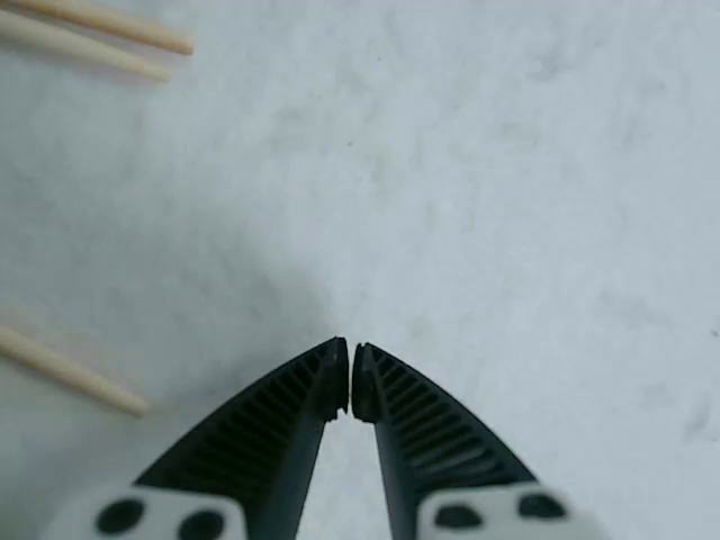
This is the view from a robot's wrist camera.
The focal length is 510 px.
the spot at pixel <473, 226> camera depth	18.8 cm
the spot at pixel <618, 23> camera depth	20.5 cm
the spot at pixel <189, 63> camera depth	15.3 cm
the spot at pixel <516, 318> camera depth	19.7 cm
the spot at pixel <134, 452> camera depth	15.3 cm
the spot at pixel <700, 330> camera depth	22.9 cm
